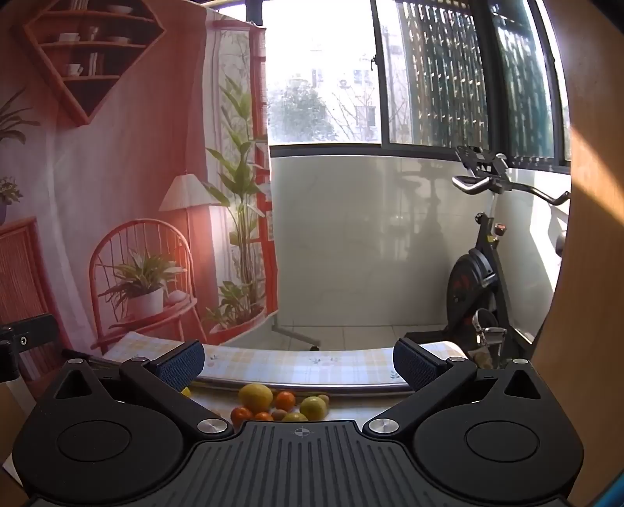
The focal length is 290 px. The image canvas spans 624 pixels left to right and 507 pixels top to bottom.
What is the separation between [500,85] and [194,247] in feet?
6.287

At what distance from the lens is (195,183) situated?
38.59 inches

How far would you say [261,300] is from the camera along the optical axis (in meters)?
1.400

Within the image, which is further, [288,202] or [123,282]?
[288,202]

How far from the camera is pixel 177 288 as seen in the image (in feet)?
3.267

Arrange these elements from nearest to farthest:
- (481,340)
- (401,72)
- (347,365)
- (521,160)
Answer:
1. (347,365)
2. (481,340)
3. (521,160)
4. (401,72)

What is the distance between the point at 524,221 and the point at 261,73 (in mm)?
1422

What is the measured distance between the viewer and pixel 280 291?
1.631m

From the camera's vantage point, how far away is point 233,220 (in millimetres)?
1175

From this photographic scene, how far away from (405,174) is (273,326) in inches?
42.29

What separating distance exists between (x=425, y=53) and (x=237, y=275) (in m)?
1.714

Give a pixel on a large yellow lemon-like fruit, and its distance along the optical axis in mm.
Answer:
[256, 396], 478 mm

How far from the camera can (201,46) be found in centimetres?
82.2

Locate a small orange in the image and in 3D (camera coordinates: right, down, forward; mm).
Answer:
(285, 400), at (-25, 231, 492)

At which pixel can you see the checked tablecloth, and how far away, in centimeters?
[281, 364], 64.0 centimeters

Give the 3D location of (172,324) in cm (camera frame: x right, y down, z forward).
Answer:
(-46.7, 19.0, 98.7)

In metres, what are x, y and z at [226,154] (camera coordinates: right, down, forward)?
(-0.291, -0.475, 1.074)

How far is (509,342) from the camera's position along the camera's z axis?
0.824m

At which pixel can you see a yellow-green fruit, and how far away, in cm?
(312, 408), 45.6 cm

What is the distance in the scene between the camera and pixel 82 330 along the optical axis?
69.7cm

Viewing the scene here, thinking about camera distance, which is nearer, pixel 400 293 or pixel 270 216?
pixel 270 216
